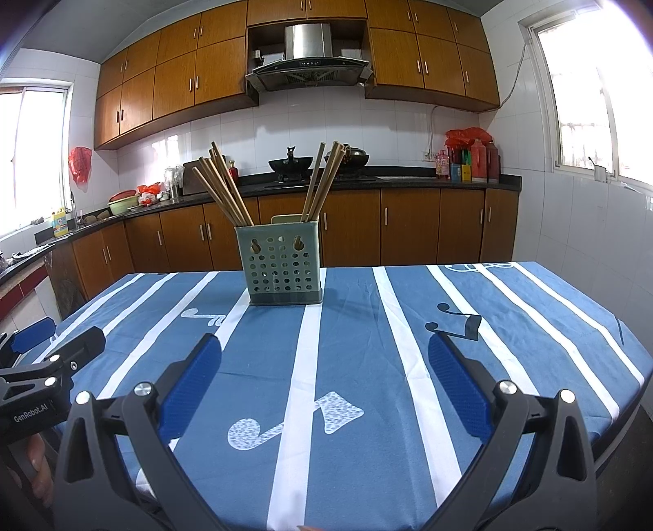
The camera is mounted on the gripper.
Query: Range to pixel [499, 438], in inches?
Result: About 1.7 in from the camera.
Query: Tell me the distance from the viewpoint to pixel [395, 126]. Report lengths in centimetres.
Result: I'd estimate 181.0 cm.
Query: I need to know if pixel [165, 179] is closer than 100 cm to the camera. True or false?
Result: False
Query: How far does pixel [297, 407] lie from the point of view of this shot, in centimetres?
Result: 22.6 cm or so.
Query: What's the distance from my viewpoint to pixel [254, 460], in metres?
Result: Depth: 0.164 m.
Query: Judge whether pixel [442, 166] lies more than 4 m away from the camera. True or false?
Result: False
